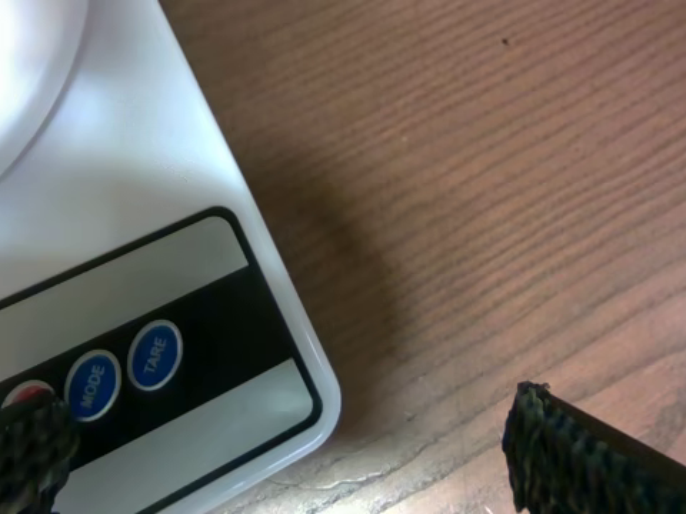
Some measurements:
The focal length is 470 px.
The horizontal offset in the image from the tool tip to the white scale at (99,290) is 4.0 cm left.
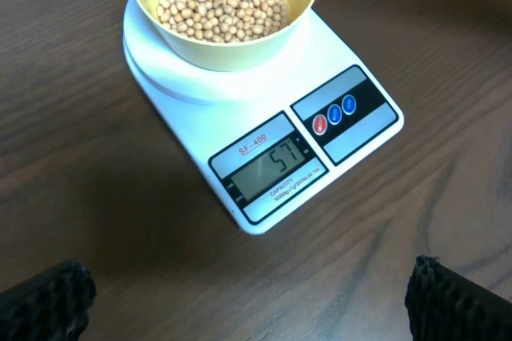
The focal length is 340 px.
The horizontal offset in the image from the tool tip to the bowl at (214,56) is 2.3 cm left.
